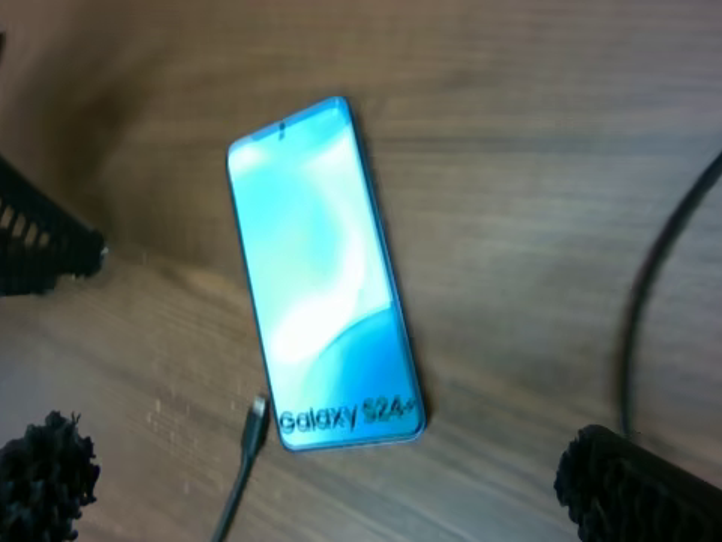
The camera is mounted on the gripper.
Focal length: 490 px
Along its longest axis, the phone measures 6 inches.
Measured from the camera, the phone is 9 inches away.
